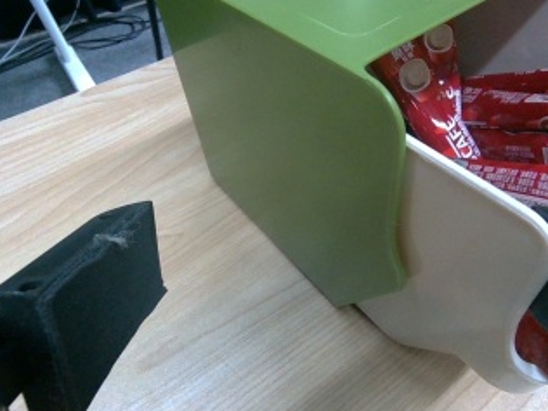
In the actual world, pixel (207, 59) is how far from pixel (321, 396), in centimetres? Looks like 15.5 centimetres.
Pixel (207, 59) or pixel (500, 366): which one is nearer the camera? The nearer one is pixel (500, 366).
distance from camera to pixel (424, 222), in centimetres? Roughly 9.6 centimetres.
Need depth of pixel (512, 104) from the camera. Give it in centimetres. The camera is 16.1 centimetres from pixel (512, 104).
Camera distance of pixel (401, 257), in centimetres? Close to 11.6 centimetres.
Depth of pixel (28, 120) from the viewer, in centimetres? Around 31.3 centimetres.
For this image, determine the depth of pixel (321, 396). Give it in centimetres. Pixel (321, 396) sits about 16.2 centimetres away.
